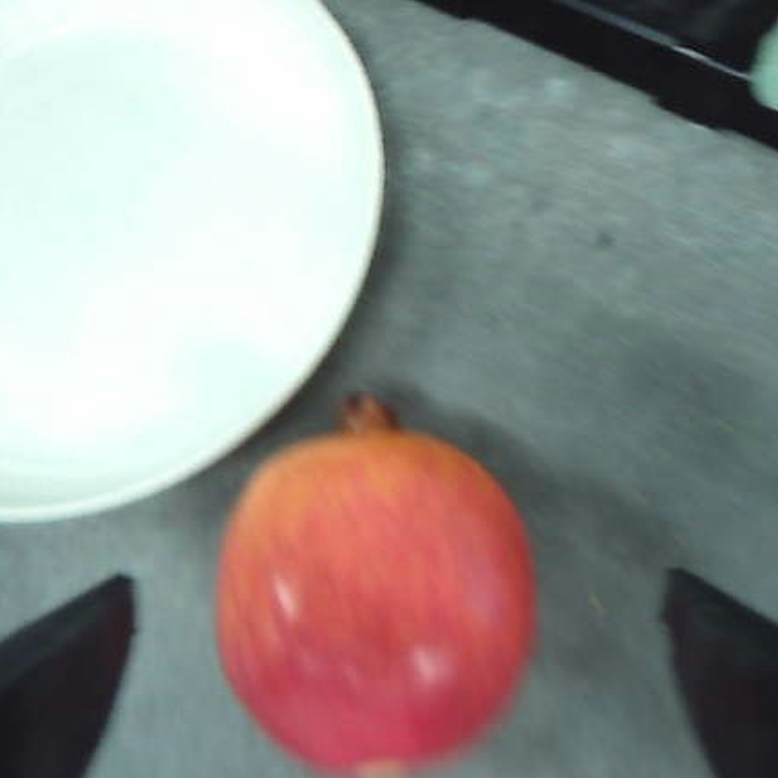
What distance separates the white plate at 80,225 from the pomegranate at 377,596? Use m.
0.180 m

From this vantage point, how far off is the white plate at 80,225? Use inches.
10.8 in

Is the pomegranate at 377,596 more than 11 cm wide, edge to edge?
no

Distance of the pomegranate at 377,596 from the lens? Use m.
0.163 m

